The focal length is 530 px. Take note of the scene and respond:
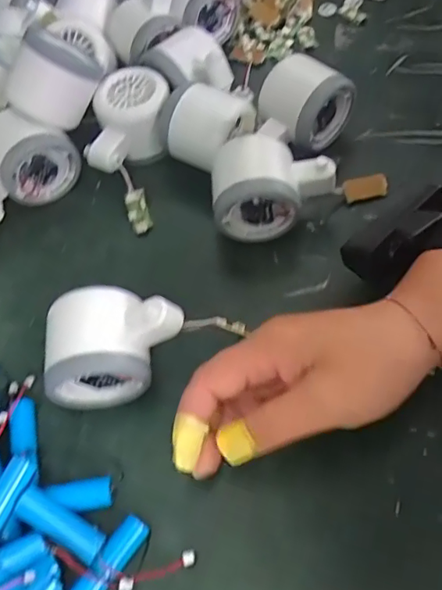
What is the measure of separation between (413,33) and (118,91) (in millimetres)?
278

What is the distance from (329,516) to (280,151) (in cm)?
22.6

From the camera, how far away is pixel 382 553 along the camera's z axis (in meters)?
0.281

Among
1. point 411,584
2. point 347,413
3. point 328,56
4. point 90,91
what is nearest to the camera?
point 347,413

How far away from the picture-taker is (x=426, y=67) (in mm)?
442

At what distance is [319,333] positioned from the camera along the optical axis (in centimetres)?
26.0

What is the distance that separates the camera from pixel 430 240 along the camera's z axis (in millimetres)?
292

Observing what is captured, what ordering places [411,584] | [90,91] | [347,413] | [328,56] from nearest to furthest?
1. [347,413]
2. [411,584]
3. [90,91]
4. [328,56]

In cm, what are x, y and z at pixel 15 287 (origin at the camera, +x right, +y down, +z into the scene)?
(-14.5, -0.6, 37.6)

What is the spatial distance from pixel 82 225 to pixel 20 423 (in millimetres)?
158

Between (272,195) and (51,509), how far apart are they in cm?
22.0

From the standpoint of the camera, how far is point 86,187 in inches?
16.41

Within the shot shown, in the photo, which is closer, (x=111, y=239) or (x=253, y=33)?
(x=111, y=239)

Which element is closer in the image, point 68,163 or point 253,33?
point 68,163

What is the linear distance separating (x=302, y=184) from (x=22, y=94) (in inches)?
8.27

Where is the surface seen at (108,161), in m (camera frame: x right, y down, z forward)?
(-0.083, -0.099, 0.384)

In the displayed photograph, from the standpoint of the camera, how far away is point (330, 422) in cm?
24.9

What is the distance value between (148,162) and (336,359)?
0.238 metres

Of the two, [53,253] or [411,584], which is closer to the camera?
[411,584]

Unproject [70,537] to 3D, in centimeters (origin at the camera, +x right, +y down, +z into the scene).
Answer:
(-7.7, 12.3, 28.1)

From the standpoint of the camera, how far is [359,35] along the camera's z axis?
47.0cm

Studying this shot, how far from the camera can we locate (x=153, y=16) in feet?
1.407

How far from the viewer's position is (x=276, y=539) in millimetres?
285
